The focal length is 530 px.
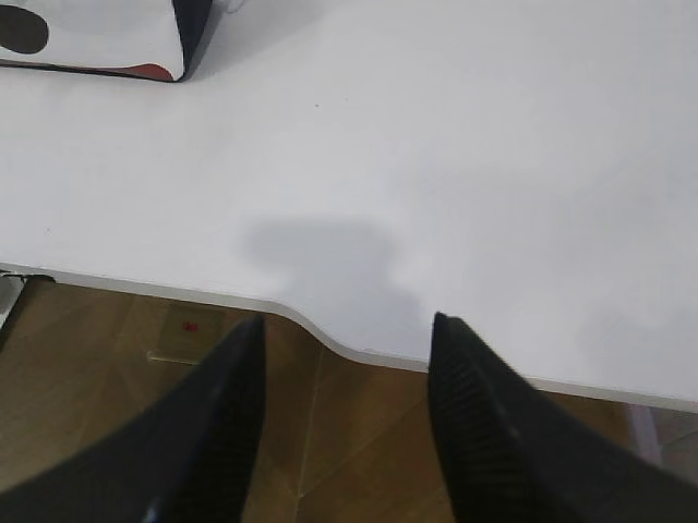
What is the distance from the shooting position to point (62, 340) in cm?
101.5

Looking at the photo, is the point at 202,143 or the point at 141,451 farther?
the point at 202,143

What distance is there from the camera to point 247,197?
1.225ft

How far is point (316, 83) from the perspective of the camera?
1.447 feet

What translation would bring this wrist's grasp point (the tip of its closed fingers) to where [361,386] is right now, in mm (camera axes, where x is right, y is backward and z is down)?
(21, -916, 255)

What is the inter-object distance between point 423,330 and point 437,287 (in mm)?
33

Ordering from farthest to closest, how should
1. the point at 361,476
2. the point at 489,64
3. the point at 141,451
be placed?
the point at 361,476, the point at 489,64, the point at 141,451

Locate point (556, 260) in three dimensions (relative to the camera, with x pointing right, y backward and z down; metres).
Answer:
(0.140, -0.367, 0.013)

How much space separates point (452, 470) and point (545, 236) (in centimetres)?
30.1

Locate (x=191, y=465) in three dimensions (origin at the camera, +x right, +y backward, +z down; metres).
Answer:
(-0.020, -0.069, 0.029)

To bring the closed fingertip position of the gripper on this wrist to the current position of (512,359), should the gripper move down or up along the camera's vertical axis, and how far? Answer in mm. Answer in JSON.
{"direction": "down", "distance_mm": 46}

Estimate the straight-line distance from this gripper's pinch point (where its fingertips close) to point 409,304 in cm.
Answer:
22.3

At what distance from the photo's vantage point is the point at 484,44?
19.20 inches

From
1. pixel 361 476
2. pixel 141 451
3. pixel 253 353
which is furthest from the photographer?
pixel 361 476

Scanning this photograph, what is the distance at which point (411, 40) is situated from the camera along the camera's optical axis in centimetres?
48.1

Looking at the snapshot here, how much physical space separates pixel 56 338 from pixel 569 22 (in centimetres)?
99.4

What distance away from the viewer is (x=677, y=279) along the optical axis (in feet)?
1.207

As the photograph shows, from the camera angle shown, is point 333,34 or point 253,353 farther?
point 333,34

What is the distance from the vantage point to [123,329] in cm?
103.7

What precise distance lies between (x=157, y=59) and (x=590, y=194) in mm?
343

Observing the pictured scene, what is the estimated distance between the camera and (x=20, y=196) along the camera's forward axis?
35.7 cm

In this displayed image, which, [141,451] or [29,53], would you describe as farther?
[29,53]

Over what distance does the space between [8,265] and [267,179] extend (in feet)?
0.559

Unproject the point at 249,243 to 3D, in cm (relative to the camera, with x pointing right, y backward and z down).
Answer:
(-6.8, -35.4, 0.1)

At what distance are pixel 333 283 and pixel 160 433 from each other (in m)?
0.269

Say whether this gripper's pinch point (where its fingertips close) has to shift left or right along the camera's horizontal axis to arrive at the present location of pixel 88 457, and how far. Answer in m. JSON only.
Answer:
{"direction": "left", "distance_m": 0.033}

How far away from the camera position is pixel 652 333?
0.344 m
